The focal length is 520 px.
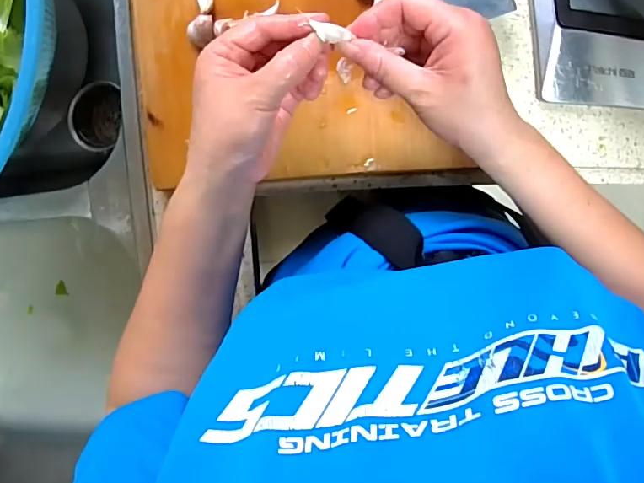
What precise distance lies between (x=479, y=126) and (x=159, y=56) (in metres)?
0.246

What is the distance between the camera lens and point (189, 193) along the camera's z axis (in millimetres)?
308

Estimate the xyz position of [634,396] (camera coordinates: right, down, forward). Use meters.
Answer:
(0.144, 0.066, 0.196)

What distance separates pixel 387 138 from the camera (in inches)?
15.69

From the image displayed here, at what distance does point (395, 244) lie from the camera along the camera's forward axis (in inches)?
13.88

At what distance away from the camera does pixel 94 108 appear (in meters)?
0.533

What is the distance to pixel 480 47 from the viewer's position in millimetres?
268

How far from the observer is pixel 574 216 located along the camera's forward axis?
0.984ft

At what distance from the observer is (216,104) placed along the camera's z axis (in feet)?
0.952

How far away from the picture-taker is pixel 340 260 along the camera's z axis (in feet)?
1.216

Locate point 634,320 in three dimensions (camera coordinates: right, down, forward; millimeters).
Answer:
(180, 40, 254)

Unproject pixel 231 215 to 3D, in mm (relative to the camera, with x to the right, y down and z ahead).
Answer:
(-57, -17, 325)

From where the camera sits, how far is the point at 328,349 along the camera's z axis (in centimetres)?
25.3
